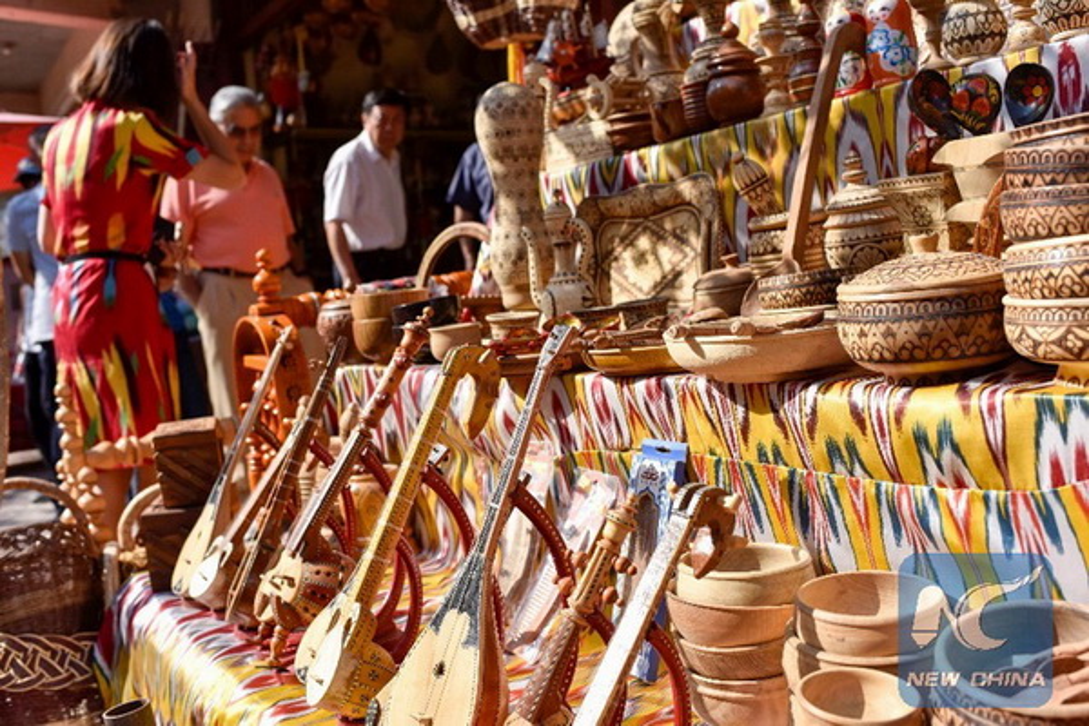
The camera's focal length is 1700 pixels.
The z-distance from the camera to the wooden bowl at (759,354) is 2.08 metres.
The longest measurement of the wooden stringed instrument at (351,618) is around 0.50 metres.
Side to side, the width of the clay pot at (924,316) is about 0.18 metres.
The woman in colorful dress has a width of 0.44 metres.
